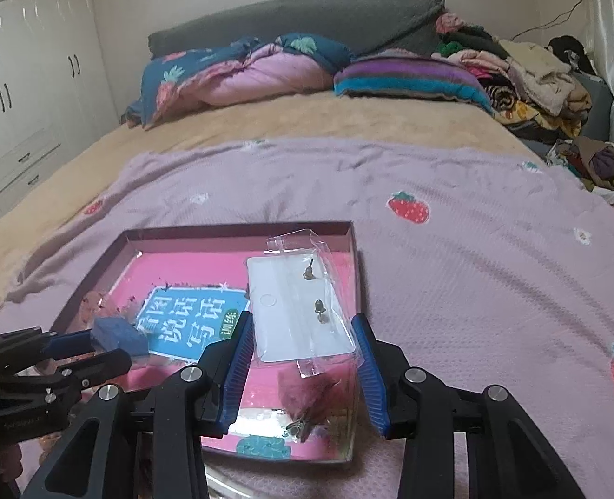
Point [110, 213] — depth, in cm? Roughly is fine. Approximately 43 centimetres
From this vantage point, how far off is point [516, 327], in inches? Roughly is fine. Approximately 8 inches
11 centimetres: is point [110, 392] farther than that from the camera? No
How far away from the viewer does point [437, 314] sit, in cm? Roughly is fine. Approximately 23 centimetres
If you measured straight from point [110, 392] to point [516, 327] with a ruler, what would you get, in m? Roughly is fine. Approximately 0.28 metres
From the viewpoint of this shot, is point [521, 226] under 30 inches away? Yes
